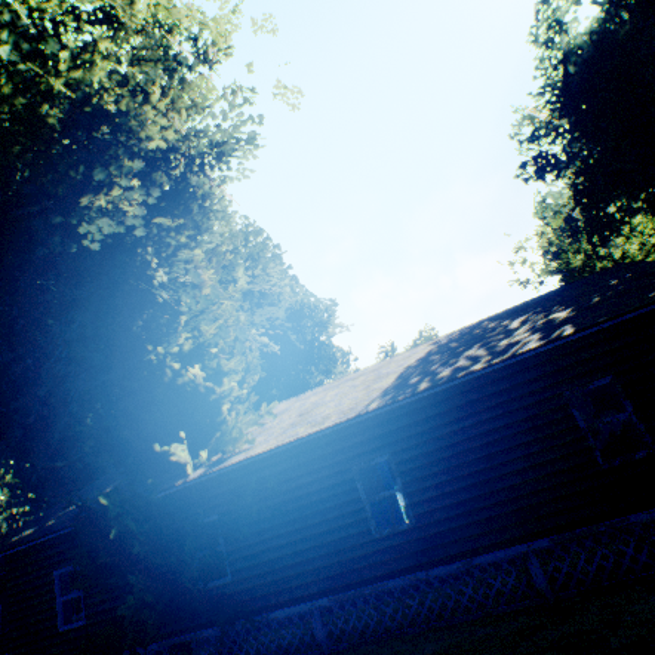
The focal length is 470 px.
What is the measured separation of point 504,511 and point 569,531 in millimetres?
1204

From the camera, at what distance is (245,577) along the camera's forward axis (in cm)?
1219

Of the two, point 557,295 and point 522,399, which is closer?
point 522,399

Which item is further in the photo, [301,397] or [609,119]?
[609,119]

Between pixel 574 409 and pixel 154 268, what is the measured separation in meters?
11.1

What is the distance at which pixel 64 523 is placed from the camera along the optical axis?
528 inches

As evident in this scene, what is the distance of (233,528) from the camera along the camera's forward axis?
40.7 feet

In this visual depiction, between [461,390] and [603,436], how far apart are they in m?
10.8

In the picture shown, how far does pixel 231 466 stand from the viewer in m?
11.5

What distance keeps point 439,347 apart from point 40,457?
455 inches

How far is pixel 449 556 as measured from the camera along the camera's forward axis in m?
10.6

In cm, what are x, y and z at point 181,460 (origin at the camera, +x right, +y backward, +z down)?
(-385, -1254, 344)

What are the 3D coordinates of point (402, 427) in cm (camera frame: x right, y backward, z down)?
(174, -1144, 232)

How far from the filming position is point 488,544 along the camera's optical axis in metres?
10.4

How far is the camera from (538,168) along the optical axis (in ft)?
112

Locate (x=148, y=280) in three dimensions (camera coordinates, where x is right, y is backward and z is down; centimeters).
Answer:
(-517, -1341, -138)

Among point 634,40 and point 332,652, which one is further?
point 634,40

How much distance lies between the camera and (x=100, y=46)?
26.2 ft

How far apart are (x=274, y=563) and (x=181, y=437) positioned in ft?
13.8

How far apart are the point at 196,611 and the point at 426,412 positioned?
7656 mm

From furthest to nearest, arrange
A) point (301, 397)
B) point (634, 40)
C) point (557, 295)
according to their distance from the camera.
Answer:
point (634, 40)
point (301, 397)
point (557, 295)

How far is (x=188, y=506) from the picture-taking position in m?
13.1

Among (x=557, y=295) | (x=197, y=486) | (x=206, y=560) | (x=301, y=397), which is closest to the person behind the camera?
(x=206, y=560)
